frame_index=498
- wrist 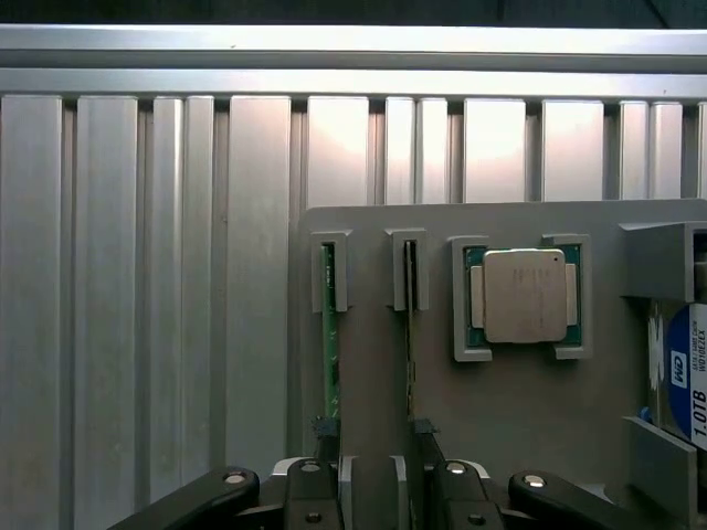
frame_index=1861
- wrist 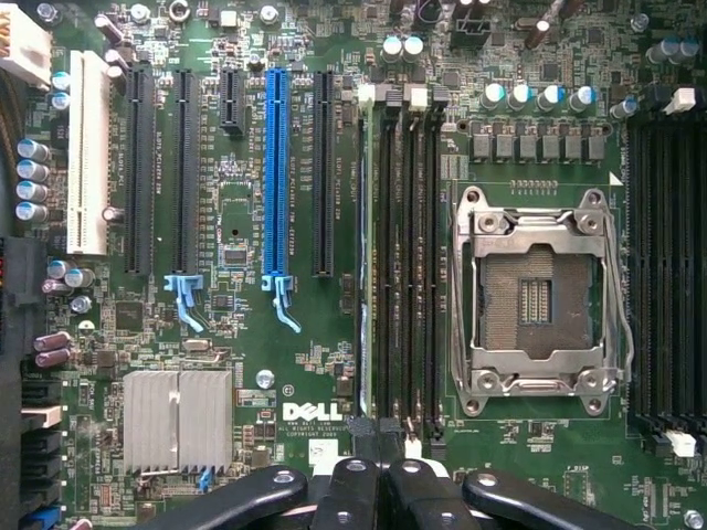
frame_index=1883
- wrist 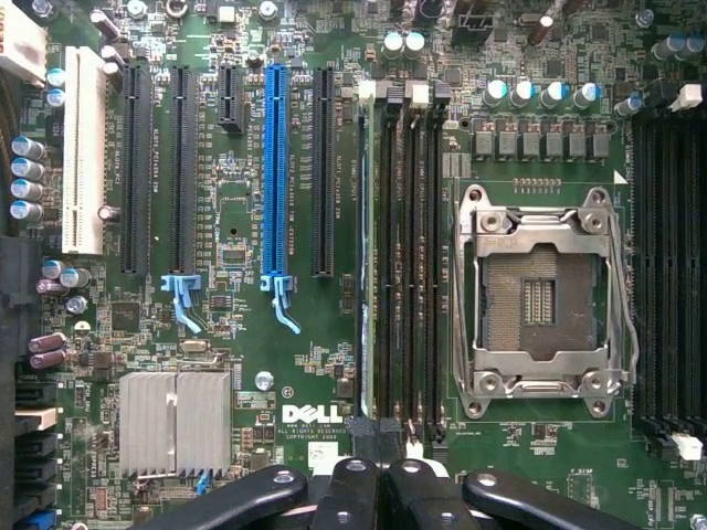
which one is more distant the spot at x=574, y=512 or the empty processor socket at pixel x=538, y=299 the empty processor socket at pixel x=538, y=299
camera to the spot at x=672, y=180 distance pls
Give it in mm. 195mm
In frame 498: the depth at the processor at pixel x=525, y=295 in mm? 199mm
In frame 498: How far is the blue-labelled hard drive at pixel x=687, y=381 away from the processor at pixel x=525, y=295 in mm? 74mm
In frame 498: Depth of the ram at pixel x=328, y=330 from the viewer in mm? 190mm
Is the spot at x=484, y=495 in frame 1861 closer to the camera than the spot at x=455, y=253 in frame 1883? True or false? true
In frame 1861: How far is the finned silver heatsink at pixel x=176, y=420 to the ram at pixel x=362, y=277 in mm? 103mm
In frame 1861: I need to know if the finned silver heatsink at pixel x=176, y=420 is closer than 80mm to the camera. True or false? false
